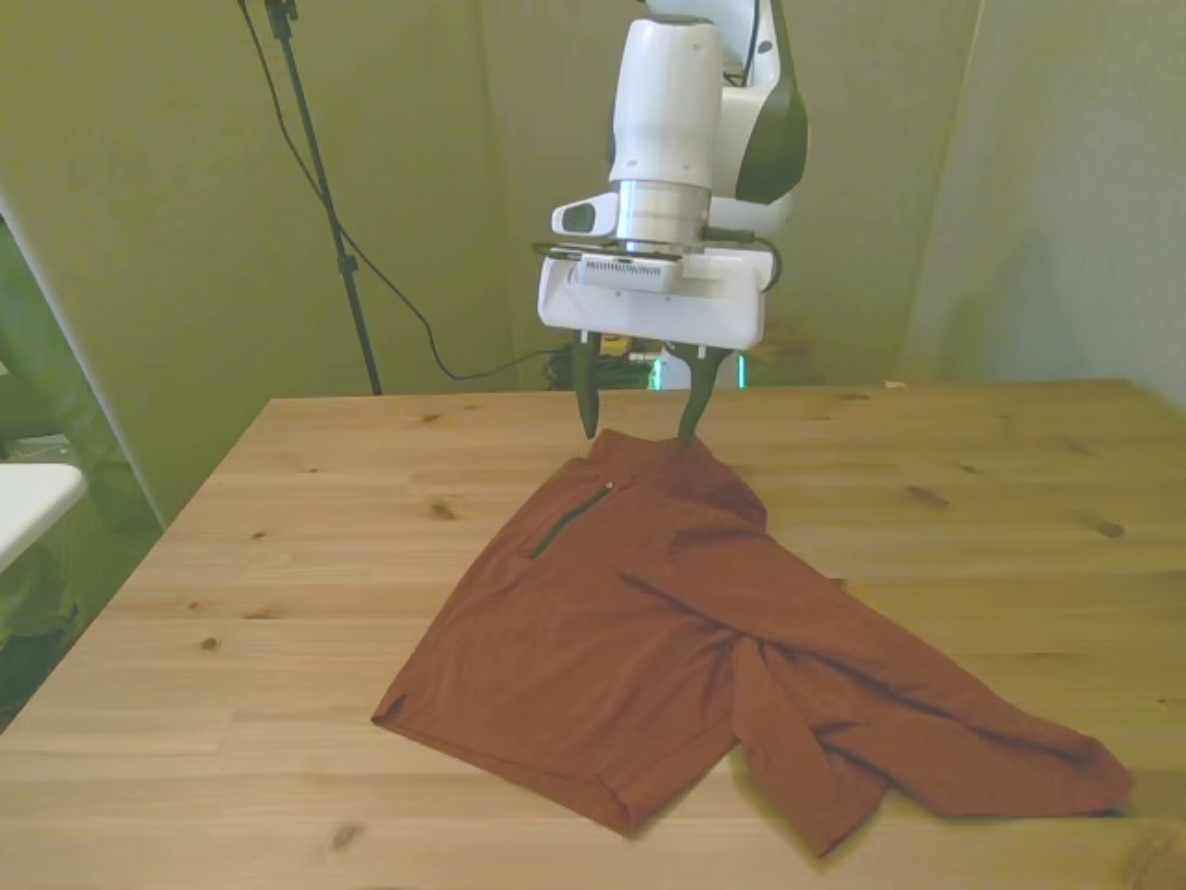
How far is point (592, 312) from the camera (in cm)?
63.7
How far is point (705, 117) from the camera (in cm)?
56.4
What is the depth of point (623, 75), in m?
0.572
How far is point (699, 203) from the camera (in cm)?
58.3
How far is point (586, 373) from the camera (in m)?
0.659
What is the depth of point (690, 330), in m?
0.606
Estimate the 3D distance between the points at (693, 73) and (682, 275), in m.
0.150
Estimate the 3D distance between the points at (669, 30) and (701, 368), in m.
0.259
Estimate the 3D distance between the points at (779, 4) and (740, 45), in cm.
5.2
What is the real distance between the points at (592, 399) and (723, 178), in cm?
23.0
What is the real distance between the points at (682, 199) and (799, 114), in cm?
15.2
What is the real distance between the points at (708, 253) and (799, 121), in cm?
15.6
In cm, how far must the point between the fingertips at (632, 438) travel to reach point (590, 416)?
4.4
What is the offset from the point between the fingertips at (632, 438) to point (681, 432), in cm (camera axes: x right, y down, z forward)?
4.0, -0.5, -3.1
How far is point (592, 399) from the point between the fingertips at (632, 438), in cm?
5.2
